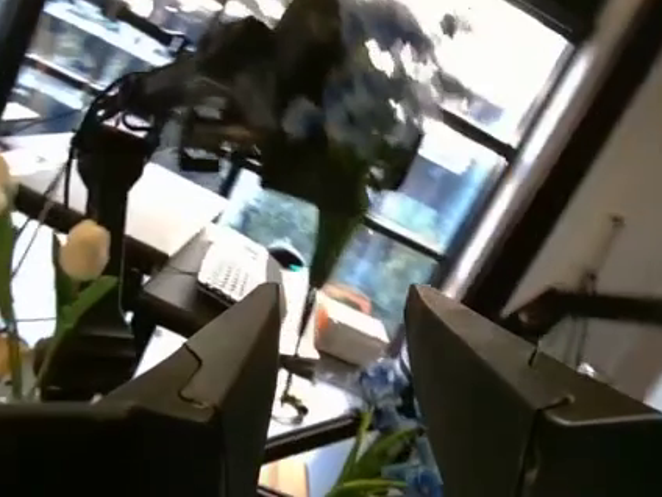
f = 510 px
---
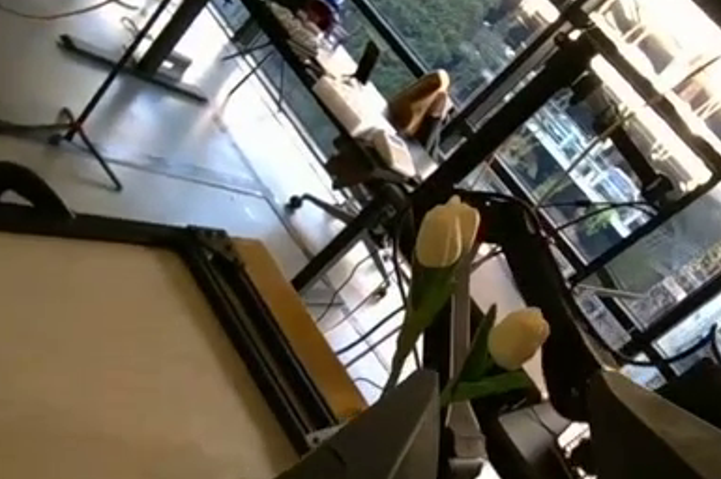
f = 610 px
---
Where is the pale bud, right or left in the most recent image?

right

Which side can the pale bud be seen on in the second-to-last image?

left

